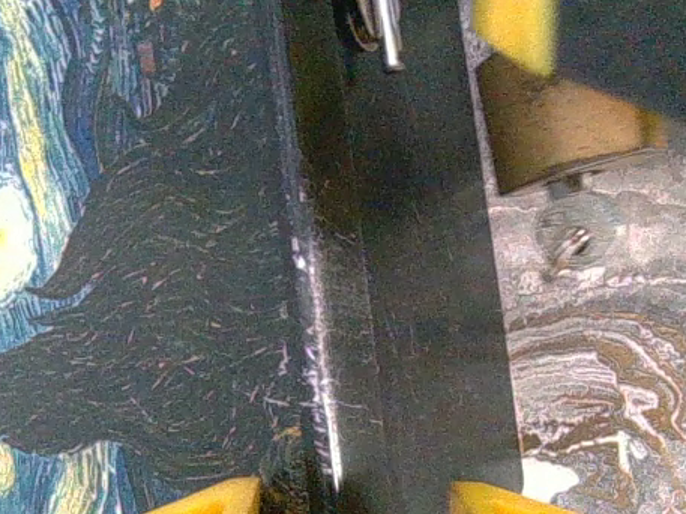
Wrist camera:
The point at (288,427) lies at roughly 3.3 inches from the camera.
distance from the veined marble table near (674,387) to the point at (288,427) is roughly 3.8 inches
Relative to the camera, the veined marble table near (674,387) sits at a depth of 5.1 inches.
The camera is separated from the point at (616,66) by 2.8 inches.
